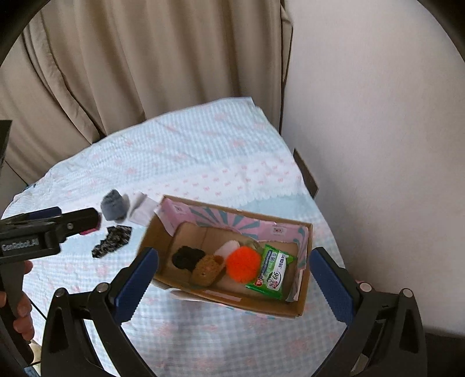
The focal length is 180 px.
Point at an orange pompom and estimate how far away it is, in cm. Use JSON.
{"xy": [242, 263], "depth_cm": 31.6}
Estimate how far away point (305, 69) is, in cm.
49.7
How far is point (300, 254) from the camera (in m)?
0.321
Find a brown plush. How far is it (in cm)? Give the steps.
Position in the image: (207, 270)
Endpoints: (195, 264), (218, 276)
Span in pixels = √((218 - 195)² + (276 - 264)²) = 26 px
True span ≈ 4.9 cm
Depth = focal length · true span / span in pixels = 180 · 4.9 / 26 = 33.9 cm
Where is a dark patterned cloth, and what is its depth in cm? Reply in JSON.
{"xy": [112, 238], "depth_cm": 39.7}
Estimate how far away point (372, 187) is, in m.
0.355
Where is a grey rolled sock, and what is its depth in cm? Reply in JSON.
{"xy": [114, 204], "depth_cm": 42.8}
